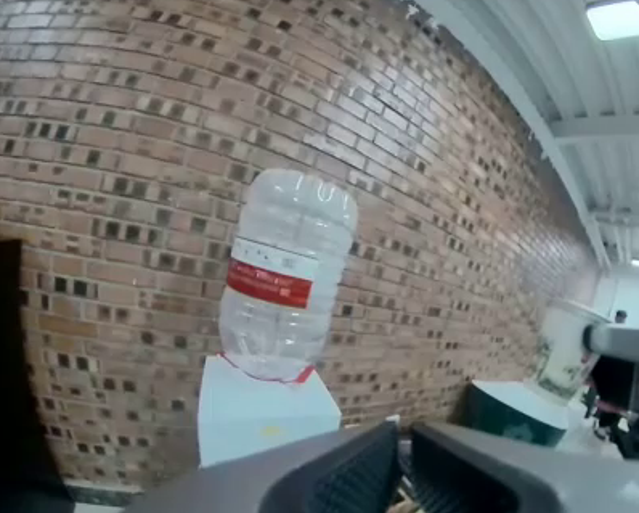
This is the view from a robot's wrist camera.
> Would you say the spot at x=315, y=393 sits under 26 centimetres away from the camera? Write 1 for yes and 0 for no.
0
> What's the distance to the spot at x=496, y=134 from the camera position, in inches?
43.6
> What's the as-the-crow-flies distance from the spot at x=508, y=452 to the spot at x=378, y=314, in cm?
95.9
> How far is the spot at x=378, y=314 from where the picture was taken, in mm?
972
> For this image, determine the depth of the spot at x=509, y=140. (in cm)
115.5
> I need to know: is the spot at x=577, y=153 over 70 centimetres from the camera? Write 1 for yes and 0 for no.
1
